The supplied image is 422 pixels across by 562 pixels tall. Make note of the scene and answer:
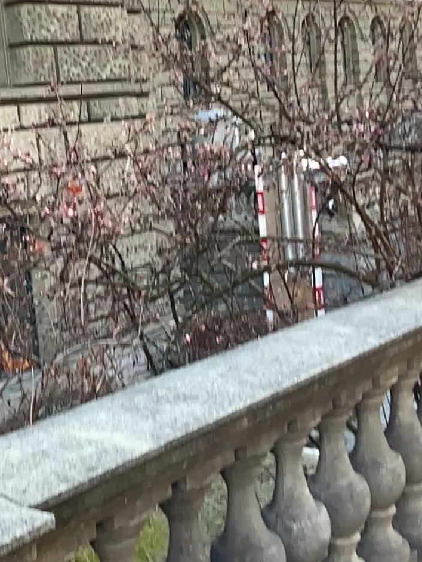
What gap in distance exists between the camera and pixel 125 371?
2.83 metres

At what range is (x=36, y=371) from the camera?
2.49 metres

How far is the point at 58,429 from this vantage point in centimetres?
205

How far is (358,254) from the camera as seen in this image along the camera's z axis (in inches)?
179

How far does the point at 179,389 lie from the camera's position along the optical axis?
2338mm

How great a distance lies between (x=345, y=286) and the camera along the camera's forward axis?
15.0 ft

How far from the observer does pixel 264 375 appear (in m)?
2.46
